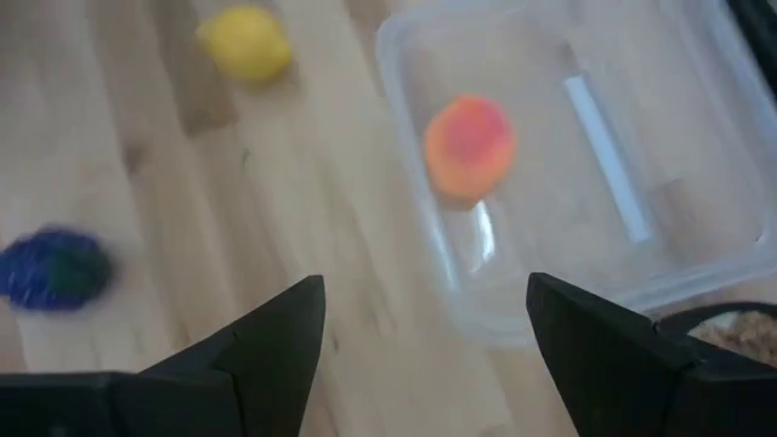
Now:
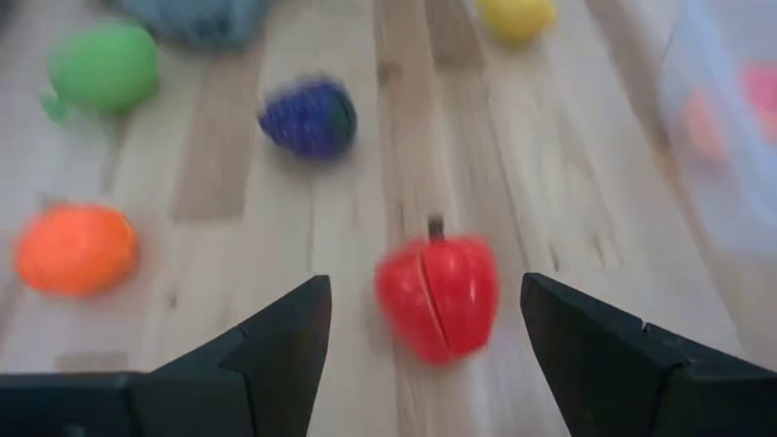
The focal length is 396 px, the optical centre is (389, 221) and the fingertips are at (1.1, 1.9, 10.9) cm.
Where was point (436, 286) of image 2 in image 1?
out of view
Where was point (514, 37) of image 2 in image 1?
[255, 80]
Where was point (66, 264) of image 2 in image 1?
out of view
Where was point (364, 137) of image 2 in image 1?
[127, 248]
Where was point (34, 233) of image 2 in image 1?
out of view
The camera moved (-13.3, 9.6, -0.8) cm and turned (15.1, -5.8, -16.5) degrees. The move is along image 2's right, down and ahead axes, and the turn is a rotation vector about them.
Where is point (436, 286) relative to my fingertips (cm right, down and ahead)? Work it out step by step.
Same point in image 1: out of view, so can't triangulate
Depth ≈ 16.5 cm
Right of the camera = (x − centre x) × depth ÷ focal length = (436 − 389) × 16.5 ÷ 396 = 2.0 cm
Down from the camera = (y − centre y) × depth ÷ focal length = (286 − 221) × 16.5 ÷ 396 = 2.7 cm
From the fingertips = (right, down, depth) − fingertips = (2.0, 2.7, 16.5) − (1.1, 1.9, 10.9) = (0.9, 0.8, 5.6) cm
Would the fingertips close on that exact spot? no
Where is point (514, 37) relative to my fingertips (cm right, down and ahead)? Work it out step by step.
Same point in image 1: (255, 80)
Lens distortion: small
Corrected for the turn = (255, 80) rotated by (-15.1, 5.8, 16.5) degrees = (332, 167)
Shift in x = 332 − 514 = -182 px
Pixels from centre = 332 − 389 = -57 px
Depth = (focal length × move right − pixels from centre × move ahead) ÷ shift = (396 × (-13.3) − (-57) × (-0.8)) ÷ (-182) = (-5266.8 − 45.6) ÷ (-182) = -5312.4 ÷ (-182) = 29.2 cm
Right of the camera ≈ 9.3 cm
Down from the camera ≈ -13.7 cm
From the fingertips = (right, down, depth) − fingertips = (9.3, -13.7, 29.2) − (1.1, 1.9, 10.9) = (8.2, -15.6, 18.3) cm
Would the fingertips close on that exact spot? no
